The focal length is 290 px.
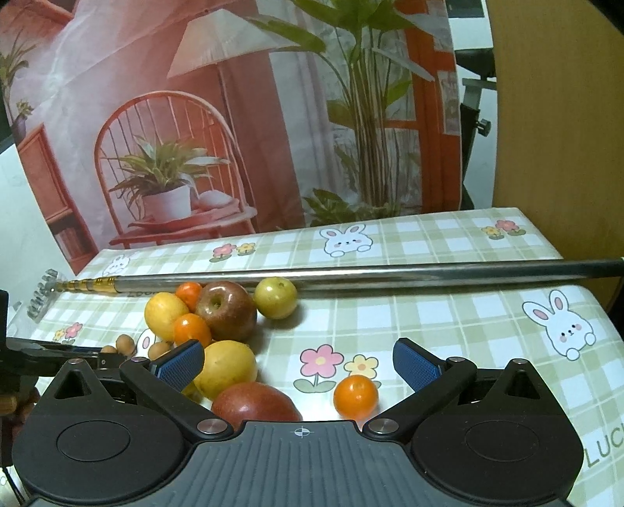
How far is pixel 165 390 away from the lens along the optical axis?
0.07 meters

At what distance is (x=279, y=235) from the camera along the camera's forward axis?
18.98 inches

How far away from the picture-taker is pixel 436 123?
51.9 centimetres

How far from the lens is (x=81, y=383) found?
2.75 inches

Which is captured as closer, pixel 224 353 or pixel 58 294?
pixel 224 353

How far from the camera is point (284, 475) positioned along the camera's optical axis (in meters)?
0.04

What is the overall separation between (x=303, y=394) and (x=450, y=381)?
18.9 cm

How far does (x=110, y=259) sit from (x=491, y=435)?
70.7 centimetres

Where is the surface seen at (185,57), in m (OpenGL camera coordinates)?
(-0.241, 0.453, -0.454)

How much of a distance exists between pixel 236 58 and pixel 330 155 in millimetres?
296

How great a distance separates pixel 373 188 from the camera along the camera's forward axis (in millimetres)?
627

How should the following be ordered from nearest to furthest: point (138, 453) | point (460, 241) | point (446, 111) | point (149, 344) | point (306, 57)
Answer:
point (138, 453), point (149, 344), point (460, 241), point (306, 57), point (446, 111)

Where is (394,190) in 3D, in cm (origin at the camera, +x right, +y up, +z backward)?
(21.4, 18.7, -61.8)

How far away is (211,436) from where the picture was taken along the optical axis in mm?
54

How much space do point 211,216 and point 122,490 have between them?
2.340 ft

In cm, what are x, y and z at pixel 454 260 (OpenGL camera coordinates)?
(20.0, 1.5, -33.8)

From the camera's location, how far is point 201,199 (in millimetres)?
668

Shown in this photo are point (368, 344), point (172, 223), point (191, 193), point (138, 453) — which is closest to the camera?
point (138, 453)

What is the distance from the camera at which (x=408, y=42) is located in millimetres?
420

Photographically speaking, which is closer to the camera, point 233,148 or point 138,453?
point 138,453

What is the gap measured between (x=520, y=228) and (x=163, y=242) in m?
0.83

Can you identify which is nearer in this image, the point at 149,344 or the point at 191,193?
the point at 149,344

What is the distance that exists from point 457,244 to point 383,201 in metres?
0.30
